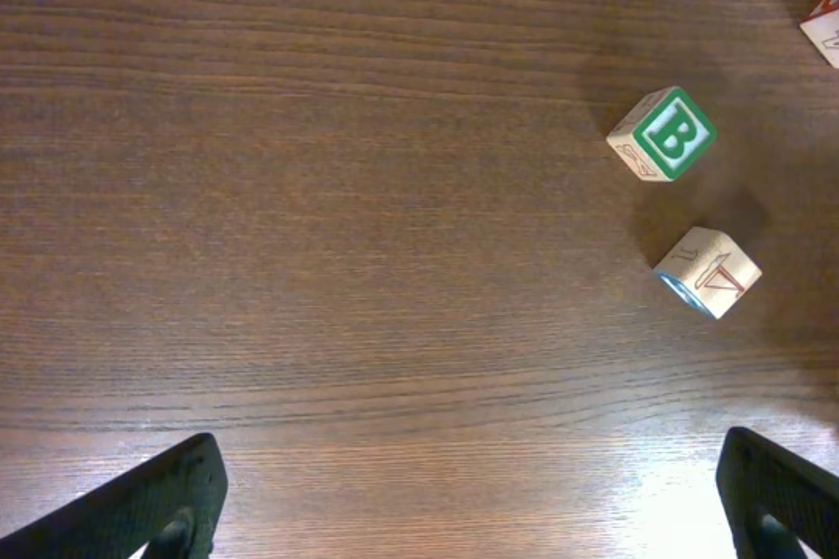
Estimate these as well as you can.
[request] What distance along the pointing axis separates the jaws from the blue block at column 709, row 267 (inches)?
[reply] 5.6 in
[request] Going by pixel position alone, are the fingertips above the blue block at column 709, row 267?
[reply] no
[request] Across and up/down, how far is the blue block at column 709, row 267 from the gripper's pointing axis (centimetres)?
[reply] right by 11.0 cm / down by 2.6 cm
